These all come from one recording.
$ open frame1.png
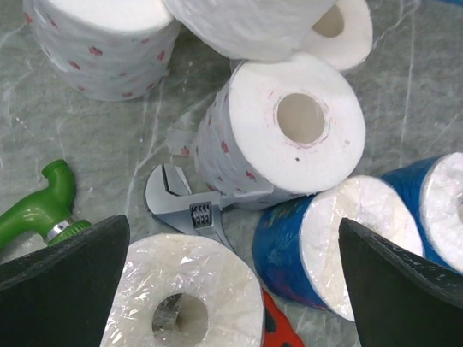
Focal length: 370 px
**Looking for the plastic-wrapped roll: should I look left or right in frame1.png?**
Right.

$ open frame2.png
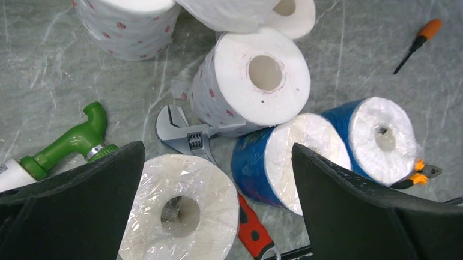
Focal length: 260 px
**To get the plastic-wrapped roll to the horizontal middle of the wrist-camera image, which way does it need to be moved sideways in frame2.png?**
Left.

